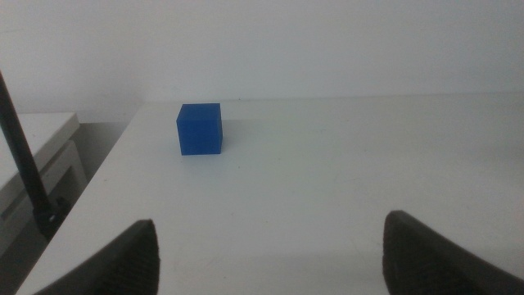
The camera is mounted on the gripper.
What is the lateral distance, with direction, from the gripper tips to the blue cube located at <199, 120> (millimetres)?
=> The lateral move that lines the hand up with the blue cube located at <199, 120> is 82 millimetres to the left.
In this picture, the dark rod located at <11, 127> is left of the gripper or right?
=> To center on the dark rod located at <11, 127>, the arm must translate left.
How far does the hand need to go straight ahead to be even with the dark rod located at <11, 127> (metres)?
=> The approach depth from the fingertips to the dark rod located at <11, 127> is about 0.303 metres.
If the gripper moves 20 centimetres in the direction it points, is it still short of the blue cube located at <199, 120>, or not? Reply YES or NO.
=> YES
